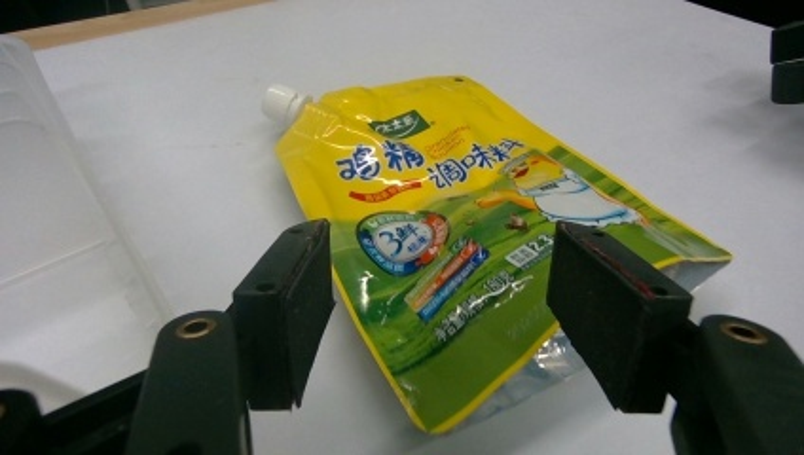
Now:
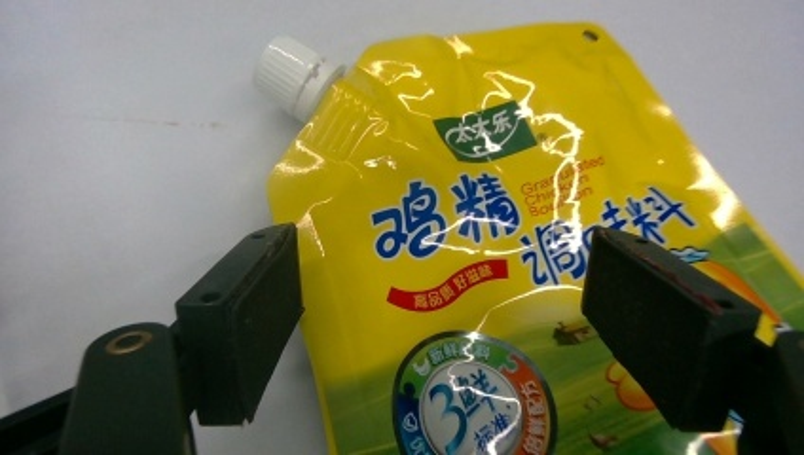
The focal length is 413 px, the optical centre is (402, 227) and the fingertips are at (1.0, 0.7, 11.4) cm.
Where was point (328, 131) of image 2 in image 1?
[306, 124]
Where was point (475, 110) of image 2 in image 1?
[391, 117]
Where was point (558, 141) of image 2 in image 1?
[443, 125]
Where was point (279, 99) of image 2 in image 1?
[277, 113]
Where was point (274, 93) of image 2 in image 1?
[273, 111]
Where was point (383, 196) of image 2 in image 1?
[341, 153]
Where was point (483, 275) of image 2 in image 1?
[406, 187]
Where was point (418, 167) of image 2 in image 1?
[360, 140]
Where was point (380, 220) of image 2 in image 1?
[340, 164]
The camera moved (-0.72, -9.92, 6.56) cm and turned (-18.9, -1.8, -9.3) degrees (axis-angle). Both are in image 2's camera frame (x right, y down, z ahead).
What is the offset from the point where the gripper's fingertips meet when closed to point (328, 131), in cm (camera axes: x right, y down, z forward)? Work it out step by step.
In image 1: (306, 124)
Lens distortion: small
Without the rotation = (306, 124) rotated by (18.9, 1.8, 9.3) degrees = (338, -55)
Parallax in y = -55 - 131 = -186 px
Pixels from centre = -55 - 227 = -282 px
Depth = (focal length * move down - pixels from centre * move ahead) / parallax = (413 * (-9.92) - (-282) * 6.56) / (-186) = (-4096.96 - (-1849.92)) / (-186) = -2247.04 / (-186) = 12.1 cm
Right of the camera = (x - centre x) * depth / focal length = (328 - 402) * 12.1 / 413 = -2.2 cm
Down from the camera = (y - centre y) * depth / focal length = (131 - 227) * 12.1 / 413 = -2.8 cm
From the fingertips = (right, down, depth) - fingertips = (-2.2, -2.8, 12.1) - (1.0, 0.7, 11.4) = (-3.2, -3.5, 0.7) cm
Between the fingers? no
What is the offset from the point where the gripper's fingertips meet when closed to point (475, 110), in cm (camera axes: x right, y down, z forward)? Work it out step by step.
In image 1: (391, 117)
Lens distortion: small
Without the rotation = (391, 117) rotated by (18.9, 1.8, 9.3) degrees = (437, -48)
Parallax in y = -48 - 110 = -158 px
Pixels from centre = -48 - 227 = -275 px
Depth = (focal length * move down - pixels from centre * move ahead) / parallax = (413 * (-9.92) - (-275) * 6.56) / (-158) = (-4096.96 - (-1804)) / (-158) = -2292.96 / (-158) = 14.5 cm
Right of the camera = (x - centre x) * depth / focal length = (475 - 402) * 14.5 / 413 = 2.6 cm
Down from the camera = (y - centre y) * depth / focal length = (110 - 227) * 14.5 / 413 = -4.1 cm
From the fingertips = (right, down, depth) - fingertips = (2.6, -4.1, 14.5) - (1.0, 0.7, 11.4) = (1.6, -4.8, 3.1) cm
Between the fingers? no
